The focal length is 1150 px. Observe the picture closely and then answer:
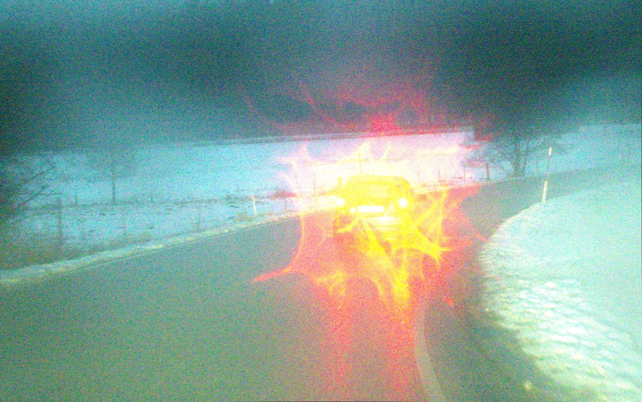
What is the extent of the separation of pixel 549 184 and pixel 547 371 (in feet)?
120

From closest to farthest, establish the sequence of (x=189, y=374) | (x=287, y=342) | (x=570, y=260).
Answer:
(x=189, y=374)
(x=287, y=342)
(x=570, y=260)

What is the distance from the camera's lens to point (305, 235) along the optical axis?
897 inches

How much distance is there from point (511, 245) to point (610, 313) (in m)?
11.4

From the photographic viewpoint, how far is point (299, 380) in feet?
28.7

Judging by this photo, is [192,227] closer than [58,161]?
No

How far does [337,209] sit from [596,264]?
553 cm

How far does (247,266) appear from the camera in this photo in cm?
1896

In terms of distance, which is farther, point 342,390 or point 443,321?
point 443,321

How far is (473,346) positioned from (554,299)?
13.3ft

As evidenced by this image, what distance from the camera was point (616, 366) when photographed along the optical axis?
943cm

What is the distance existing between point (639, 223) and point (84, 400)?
73.4 feet

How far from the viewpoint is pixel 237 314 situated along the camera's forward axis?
1284 cm

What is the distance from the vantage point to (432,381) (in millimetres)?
8887

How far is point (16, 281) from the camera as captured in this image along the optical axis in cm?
1596

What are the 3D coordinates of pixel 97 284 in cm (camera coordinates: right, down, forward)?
(-314, 123, 1626)

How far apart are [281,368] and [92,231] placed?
742 inches

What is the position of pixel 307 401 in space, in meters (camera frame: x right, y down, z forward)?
(-0.08, 1.41, 7.93)

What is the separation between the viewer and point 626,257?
20358mm

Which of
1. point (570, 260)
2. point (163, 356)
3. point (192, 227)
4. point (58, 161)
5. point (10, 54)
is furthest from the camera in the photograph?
point (192, 227)

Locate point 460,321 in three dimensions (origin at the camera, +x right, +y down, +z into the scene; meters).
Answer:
(1.56, 1.37, 12.65)

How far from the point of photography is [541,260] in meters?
20.9

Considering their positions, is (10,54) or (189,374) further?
(10,54)
